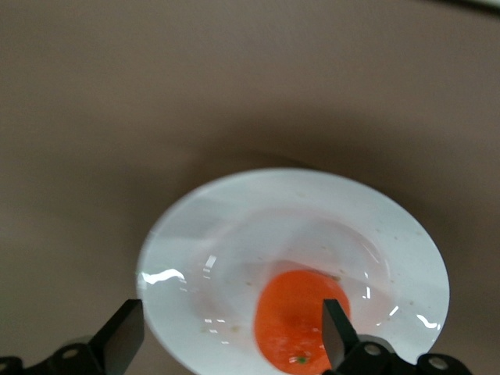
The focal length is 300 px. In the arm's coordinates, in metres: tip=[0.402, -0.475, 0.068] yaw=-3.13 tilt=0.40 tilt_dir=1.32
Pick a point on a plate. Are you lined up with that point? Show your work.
Plate: pixel (233, 233)
Going straight down, the gripper lands at: (247, 233)
Offset right in the image ≈ -0.010 m
Offset up in the image ≈ 0.000 m
Image right, in the arm's axes = (cos(yaw), sin(yaw)) = (cos(-3.13), sin(-3.13)) = (-1.000, -0.012)
Image up, in the arm's axes = (-sin(yaw), cos(yaw)) = (0.012, -1.000)
Move = offset right · image right + offset up · image up = -0.010 · (-1.000, -0.012) + 0.000 · (0.012, -1.000) = (0.010, 0.000) m
Target = tip + move = (0.402, -0.475) + (0.010, 0.000) = (0.412, -0.475) m
Distance to move = √(0.010² + 0.000²) = 0.010 m
Lined up (within 0.02 m)? 0.010 < 0.02, so yes
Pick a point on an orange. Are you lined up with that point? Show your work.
Orange: pixel (297, 320)
Going straight down, the gripper lands at: (247, 233)
Offset right in the image ≈ 0.038 m
Offset up in the image ≈ -0.049 m
Image right, in the arm's axes = (cos(yaw), sin(yaw)) = (cos(-3.13), sin(-3.13)) = (-1.000, -0.012)
Image up, in the arm's axes = (-sin(yaw), cos(yaw)) = (0.012, -1.000)
Move = offset right · image right + offset up · image up = 0.038 · (-1.000, -0.012) + (-0.049) · (0.012, -1.000) = (-0.039, 0.049) m
Target = tip + move = (0.402, -0.475) + (-0.039, 0.049) = (0.363, -0.426) m
Distance to move = √((-0.039)² + 0.049²) = 0.063 m
Lined up (within 0.02 m)? 0.063 ≥ 0.02, so no
